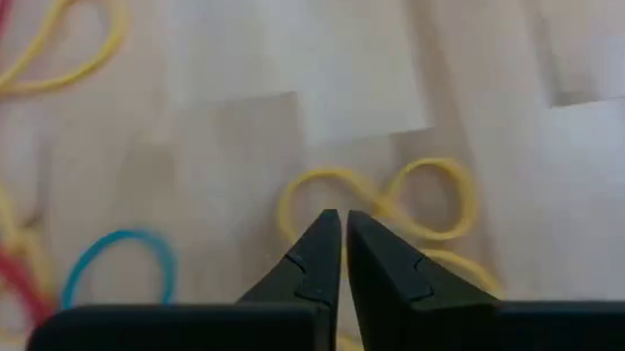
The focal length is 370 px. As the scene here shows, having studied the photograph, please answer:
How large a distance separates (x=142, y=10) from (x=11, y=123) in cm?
5.9

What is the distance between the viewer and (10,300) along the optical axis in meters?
0.119

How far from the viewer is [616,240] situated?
122 millimetres

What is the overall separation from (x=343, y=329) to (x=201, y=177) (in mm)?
68

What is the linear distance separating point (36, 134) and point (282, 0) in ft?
0.316

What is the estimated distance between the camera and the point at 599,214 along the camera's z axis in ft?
0.404

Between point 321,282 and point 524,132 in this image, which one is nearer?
point 321,282

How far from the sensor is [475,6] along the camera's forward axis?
0.429 ft

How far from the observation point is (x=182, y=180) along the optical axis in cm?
12.4

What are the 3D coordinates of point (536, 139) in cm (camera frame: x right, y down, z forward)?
(7.7, -1.3, 12.6)

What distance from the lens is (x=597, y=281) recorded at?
0.121 m

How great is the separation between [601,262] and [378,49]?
10.3 centimetres

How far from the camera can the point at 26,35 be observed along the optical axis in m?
0.128

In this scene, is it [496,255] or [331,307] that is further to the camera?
[496,255]

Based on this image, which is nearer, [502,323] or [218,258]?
[502,323]

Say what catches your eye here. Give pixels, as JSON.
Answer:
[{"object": "yellow band", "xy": [430, 195]}]

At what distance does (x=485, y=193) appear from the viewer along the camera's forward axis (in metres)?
0.124

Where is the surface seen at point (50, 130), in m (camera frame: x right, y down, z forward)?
(-0.089, -0.015, 0.125)
